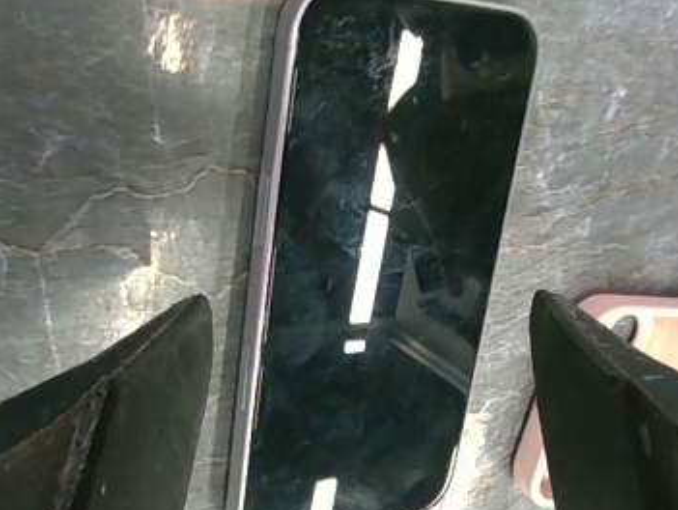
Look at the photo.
Input: How far from the camera would you say point column 545, row 155 is, in inches? Leave out the unit.
Output: 8.3
Input: Does point column 534, row 331 sit beyond the 10 in mark from the camera?
Output: no
Input: Is it the case that point column 236, row 472 lies farther from the camera than point column 37, row 246?
Output: yes
Input: How far is point column 236, row 472 located from point column 472, row 252, in inches? Leave out the unit.
Output: 3.2
Input: Give me the direct distance from point column 37, row 246 to point column 389, row 315. In inches, please. Leave out the unit.
Output: 3.3
Input: How far away from the viewer does point column 389, row 315 sit, in inches? Leave out the unit.
Output: 7.6
Input: Verify: point column 259, row 209 has smaller depth from the camera than point column 472, row 252.
Output: yes
